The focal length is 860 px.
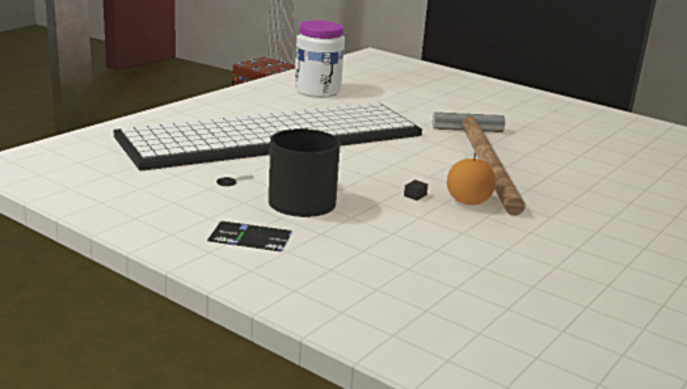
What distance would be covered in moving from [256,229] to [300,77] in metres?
0.517

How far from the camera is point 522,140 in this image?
1316 millimetres

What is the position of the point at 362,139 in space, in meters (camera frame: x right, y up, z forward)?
(0.028, 0.081, 1.252)

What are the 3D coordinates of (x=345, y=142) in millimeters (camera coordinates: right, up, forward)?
(3, 76, 1240)

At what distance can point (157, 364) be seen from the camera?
204.3cm

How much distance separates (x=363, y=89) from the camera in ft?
4.933

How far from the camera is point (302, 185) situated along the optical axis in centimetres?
99.9

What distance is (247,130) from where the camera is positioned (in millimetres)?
1226

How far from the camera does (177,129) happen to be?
1212mm

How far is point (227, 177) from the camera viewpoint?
1102 millimetres

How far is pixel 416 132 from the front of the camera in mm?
1294

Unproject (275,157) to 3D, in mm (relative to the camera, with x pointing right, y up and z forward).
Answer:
(-79, 43, 1002)

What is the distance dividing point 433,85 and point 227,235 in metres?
0.707

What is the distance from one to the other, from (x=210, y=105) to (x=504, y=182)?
516mm

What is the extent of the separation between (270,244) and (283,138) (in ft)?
0.532

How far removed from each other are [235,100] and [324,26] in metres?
0.191

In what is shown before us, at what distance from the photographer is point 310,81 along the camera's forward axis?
142.8 centimetres
